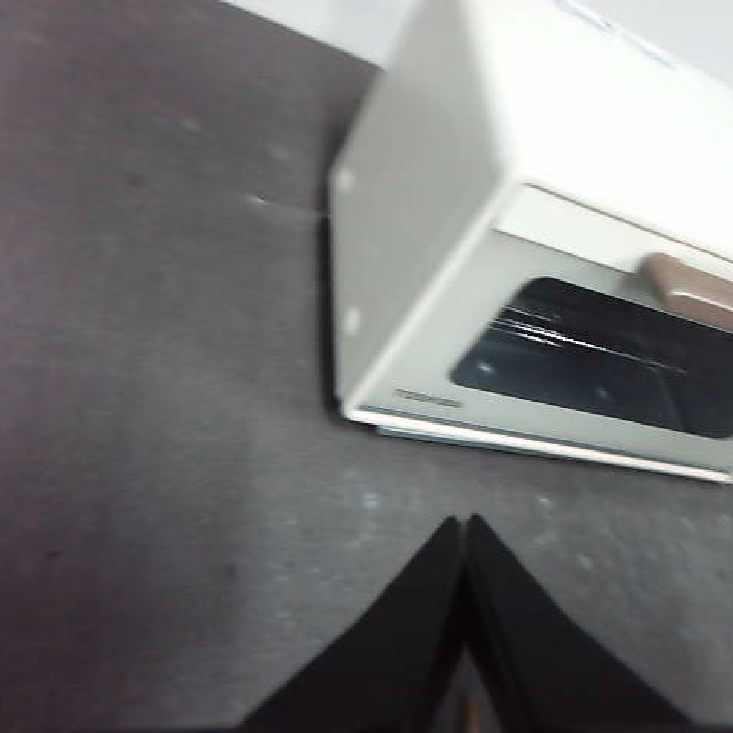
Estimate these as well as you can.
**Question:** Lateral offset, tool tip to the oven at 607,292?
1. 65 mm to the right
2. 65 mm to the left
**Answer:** 1.

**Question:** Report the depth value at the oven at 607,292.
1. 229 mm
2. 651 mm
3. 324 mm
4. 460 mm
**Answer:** 3.

